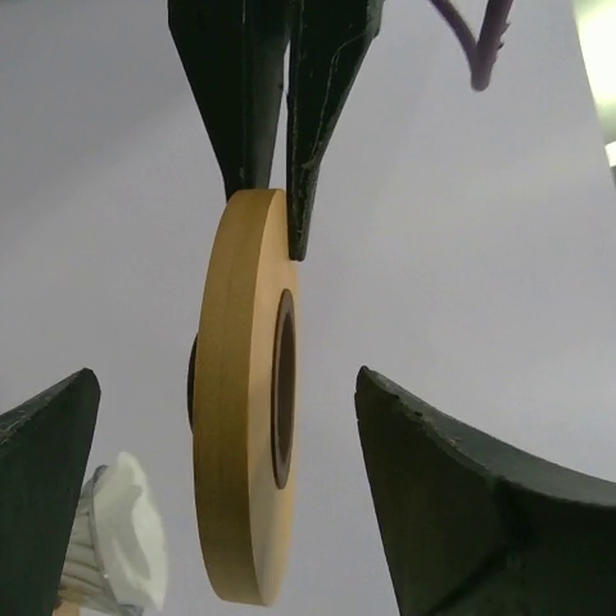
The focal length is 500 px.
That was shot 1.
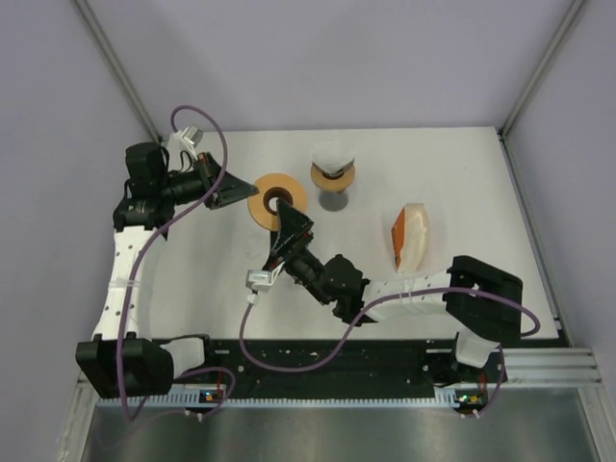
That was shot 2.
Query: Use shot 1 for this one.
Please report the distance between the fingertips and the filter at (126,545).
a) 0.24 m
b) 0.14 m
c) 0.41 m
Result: a
